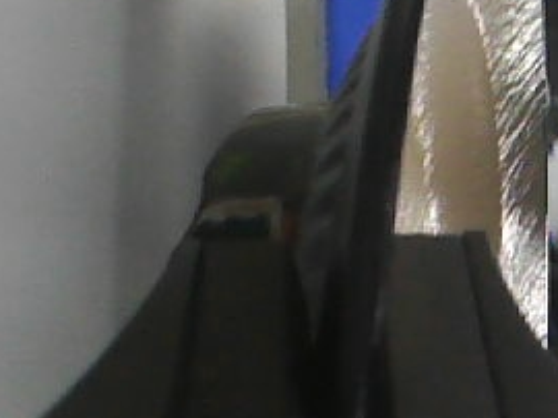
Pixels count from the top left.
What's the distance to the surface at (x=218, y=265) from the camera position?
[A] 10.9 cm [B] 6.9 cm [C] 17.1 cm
A
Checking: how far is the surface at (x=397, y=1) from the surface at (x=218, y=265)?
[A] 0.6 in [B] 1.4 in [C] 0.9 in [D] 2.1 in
B
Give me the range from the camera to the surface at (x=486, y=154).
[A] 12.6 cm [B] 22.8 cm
B
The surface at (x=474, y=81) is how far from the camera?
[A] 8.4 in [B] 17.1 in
A
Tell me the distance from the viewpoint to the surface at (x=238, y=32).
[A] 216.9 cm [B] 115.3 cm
A
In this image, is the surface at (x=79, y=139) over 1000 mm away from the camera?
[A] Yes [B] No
A
